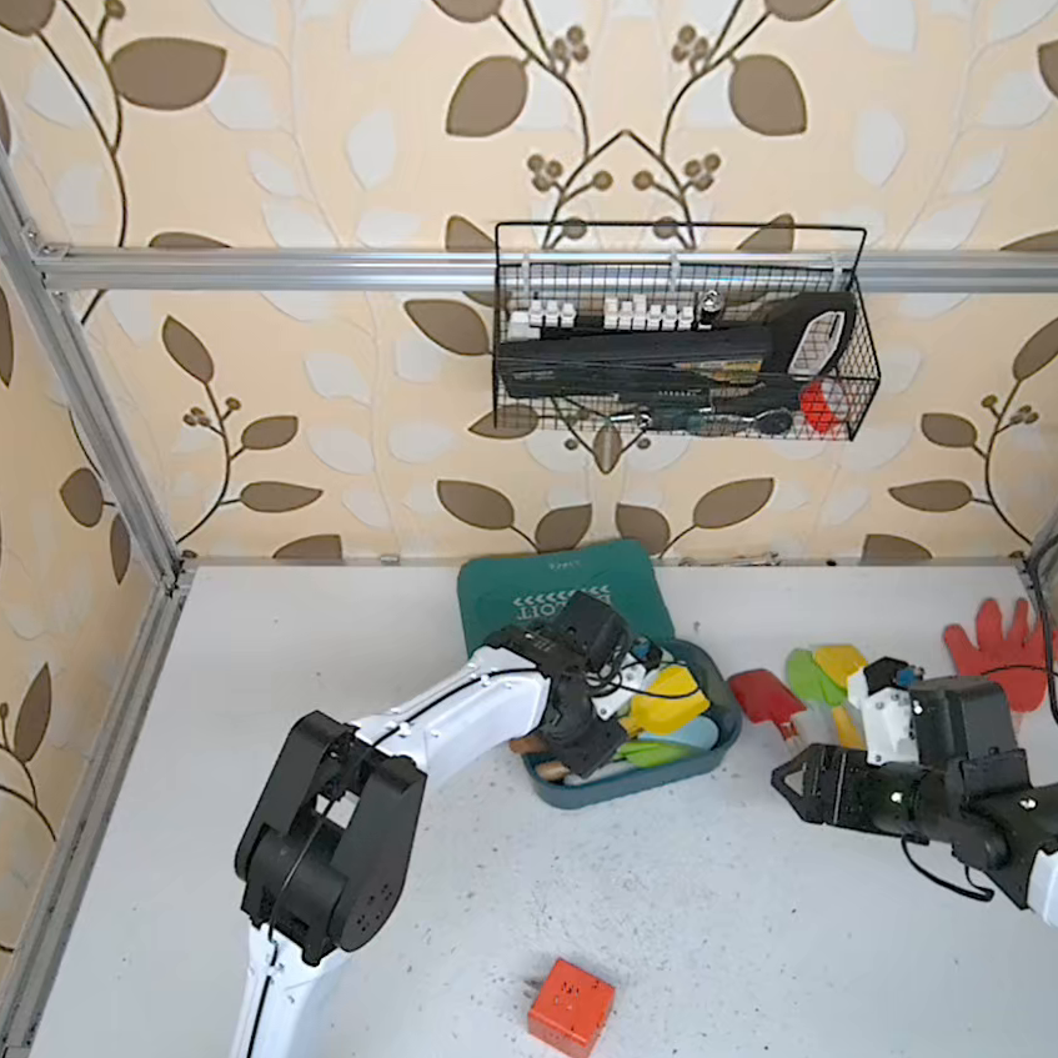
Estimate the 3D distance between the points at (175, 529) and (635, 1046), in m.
0.881
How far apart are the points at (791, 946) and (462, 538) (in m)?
0.654
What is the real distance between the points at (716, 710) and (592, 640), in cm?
30.3
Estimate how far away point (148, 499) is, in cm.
118.1
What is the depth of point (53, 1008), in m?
0.882
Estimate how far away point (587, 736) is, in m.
0.874
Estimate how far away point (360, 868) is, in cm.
55.3
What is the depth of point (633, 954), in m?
0.898
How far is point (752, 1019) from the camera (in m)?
0.860
